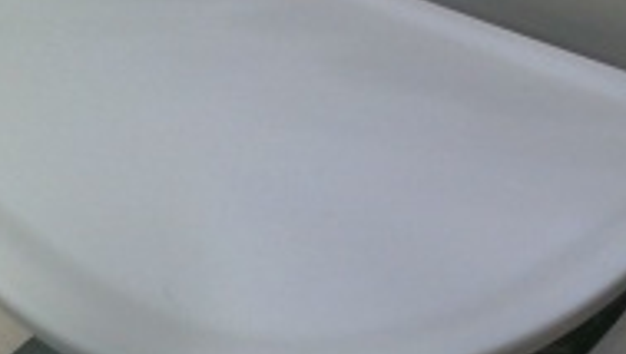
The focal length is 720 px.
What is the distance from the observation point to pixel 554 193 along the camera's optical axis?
0.319 ft

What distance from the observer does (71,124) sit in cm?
11.7

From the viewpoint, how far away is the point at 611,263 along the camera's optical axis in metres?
0.085

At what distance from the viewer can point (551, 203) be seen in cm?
9.6

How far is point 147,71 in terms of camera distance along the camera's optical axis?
133 mm

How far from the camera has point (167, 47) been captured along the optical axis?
5.47 inches

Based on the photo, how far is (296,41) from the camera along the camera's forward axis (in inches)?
5.40

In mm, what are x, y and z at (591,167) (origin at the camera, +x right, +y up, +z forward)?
(40, 2, 100)

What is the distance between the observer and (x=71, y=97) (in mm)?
128

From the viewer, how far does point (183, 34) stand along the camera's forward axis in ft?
0.469
